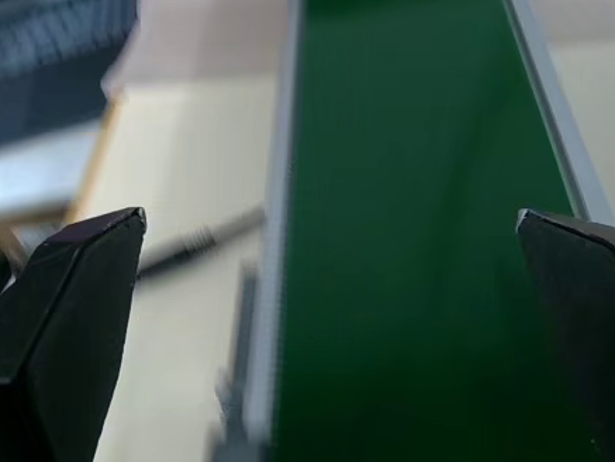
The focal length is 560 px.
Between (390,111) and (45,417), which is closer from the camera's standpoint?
(45,417)

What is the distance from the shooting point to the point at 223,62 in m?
0.324

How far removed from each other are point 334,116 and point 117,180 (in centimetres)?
15.3

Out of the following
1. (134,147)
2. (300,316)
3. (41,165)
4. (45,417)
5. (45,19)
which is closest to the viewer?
(45,417)

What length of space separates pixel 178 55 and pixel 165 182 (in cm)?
10.8

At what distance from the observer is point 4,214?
41.9cm

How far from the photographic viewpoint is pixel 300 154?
16.3 cm

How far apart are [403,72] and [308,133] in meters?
0.039

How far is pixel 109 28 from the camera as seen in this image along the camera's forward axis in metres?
0.512

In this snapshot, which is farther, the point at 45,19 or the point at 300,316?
the point at 45,19

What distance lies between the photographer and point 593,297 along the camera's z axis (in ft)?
0.274

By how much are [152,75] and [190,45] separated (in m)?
0.032

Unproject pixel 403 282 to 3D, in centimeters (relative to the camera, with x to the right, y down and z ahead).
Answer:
(2.2, 1.2, 13.2)

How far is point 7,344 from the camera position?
0.203ft

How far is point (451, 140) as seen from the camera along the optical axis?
6.21 inches

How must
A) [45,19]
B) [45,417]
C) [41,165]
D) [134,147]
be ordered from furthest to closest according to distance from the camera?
[45,19] → [41,165] → [134,147] → [45,417]

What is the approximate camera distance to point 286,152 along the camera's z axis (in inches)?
6.47

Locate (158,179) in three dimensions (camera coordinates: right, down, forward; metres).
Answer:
(-0.075, -0.026, 0.275)

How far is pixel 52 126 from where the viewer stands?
1.462ft

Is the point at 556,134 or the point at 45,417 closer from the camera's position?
the point at 45,417

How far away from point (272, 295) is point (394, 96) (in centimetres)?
7.8

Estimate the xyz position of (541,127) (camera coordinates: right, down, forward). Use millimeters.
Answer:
(66, -29, 157)

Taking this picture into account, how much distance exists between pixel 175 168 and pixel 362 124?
0.457 feet
